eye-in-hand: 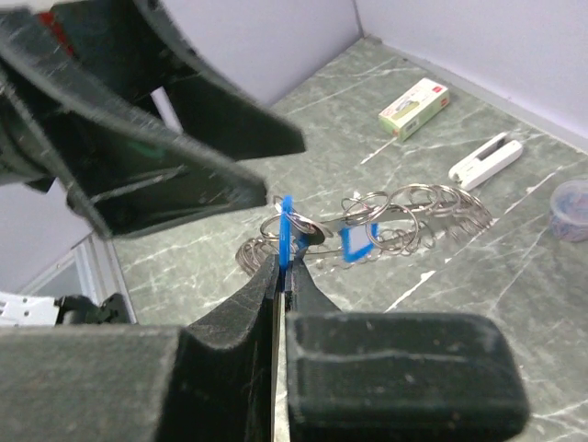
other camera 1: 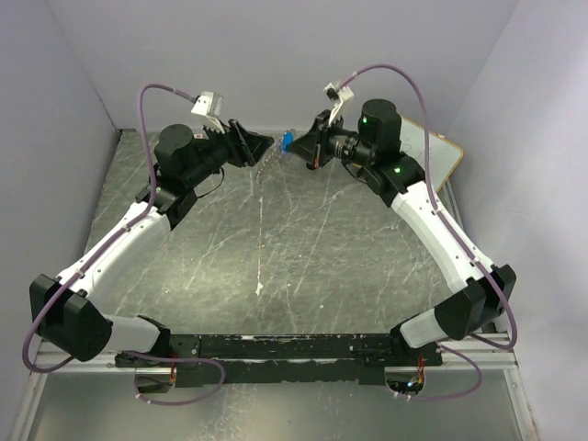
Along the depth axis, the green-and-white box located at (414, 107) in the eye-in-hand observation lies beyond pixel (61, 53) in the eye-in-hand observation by 18.3 inches.
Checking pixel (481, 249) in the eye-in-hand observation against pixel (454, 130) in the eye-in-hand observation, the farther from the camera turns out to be pixel (454, 130) in the eye-in-hand observation.
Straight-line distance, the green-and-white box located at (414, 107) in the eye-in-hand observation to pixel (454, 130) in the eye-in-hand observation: 3.0 inches.
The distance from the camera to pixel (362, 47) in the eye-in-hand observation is 31.2 inches.
